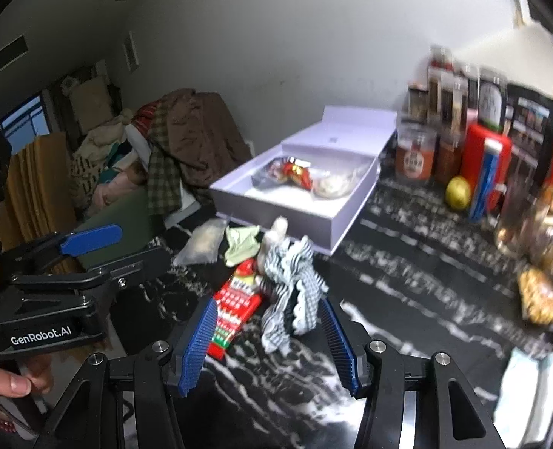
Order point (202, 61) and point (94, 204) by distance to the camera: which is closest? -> point (202, 61)
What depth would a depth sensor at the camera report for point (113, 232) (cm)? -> about 16.7cm
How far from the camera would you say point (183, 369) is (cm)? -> about 5.9cm
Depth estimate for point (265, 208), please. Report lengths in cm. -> about 32.4cm
